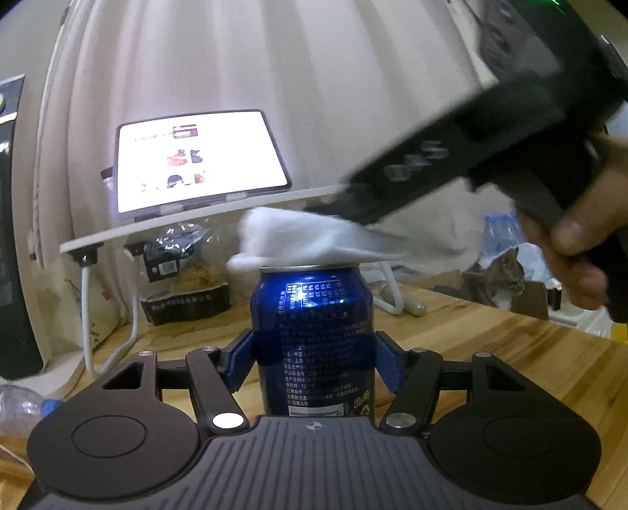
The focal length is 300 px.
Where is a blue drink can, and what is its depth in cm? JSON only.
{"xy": [311, 337], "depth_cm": 11.4}
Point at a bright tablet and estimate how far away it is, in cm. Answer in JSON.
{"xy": [196, 156], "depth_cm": 36.9}
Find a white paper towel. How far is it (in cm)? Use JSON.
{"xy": [302, 241], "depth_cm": 12.2}
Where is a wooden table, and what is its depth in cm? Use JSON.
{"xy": [522, 353], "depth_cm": 24.9}
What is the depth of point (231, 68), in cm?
65.2
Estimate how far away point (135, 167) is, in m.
0.33
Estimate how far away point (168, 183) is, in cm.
34.1
